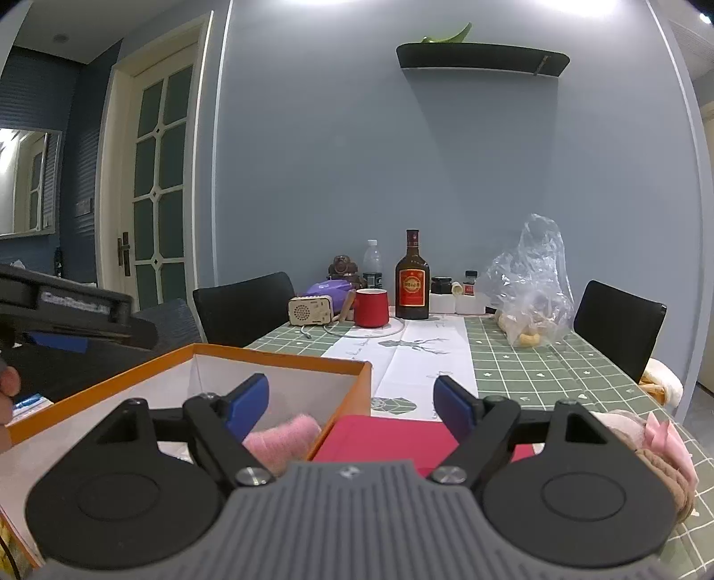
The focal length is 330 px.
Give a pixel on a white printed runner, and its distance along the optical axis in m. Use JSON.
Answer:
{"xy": [414, 352], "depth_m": 0.651}

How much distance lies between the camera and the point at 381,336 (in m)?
0.766

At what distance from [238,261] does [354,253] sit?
1.500 ft

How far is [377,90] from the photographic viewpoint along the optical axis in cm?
98.9

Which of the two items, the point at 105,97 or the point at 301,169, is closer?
the point at 301,169

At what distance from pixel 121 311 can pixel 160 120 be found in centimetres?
180.7

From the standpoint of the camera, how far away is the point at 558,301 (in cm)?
61.4

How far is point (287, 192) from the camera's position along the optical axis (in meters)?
1.132

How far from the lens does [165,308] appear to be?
54.1 centimetres

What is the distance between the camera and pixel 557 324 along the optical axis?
1.944 feet

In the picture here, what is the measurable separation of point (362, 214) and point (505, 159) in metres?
0.516

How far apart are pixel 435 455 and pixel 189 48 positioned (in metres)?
2.019

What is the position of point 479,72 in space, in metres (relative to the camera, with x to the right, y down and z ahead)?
(0.436, -0.783, 0.891)

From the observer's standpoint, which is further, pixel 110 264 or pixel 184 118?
pixel 110 264

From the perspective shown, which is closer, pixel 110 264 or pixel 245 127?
pixel 245 127

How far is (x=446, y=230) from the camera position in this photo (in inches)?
40.38

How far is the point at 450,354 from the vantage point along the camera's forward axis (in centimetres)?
62.6

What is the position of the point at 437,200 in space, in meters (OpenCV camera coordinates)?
(0.269, -0.316, 1.016)
